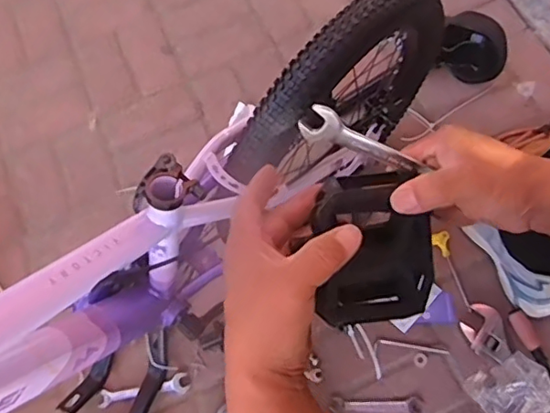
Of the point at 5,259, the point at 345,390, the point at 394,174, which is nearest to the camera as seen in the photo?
the point at 394,174

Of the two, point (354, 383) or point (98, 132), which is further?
point (98, 132)

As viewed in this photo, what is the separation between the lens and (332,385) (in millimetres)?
919

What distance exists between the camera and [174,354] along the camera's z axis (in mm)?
965

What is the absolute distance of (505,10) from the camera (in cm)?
117.5

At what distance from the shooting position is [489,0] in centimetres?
119.5

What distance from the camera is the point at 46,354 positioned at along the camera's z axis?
55.7cm

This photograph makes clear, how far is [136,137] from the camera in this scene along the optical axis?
1.16 metres

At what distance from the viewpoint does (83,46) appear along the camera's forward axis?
125.2 centimetres

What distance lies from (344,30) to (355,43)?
23mm

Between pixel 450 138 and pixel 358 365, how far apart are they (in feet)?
1.92

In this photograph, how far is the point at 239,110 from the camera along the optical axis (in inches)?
43.98

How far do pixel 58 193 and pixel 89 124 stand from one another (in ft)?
0.53

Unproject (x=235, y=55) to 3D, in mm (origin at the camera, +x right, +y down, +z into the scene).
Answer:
(-83, -320, 1198)

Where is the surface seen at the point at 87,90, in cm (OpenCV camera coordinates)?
(-39.7, -24.8, 122.3)

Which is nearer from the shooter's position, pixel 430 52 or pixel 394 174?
pixel 394 174

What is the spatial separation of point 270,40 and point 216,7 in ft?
0.52

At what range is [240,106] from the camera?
111.9 cm

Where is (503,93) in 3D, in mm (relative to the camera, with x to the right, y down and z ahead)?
(451, -222, 1084)

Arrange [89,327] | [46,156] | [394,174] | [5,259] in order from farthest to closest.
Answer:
[46,156] > [5,259] > [89,327] > [394,174]

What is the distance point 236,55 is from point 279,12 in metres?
0.14

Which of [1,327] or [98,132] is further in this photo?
[98,132]

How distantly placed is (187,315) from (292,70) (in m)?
0.34
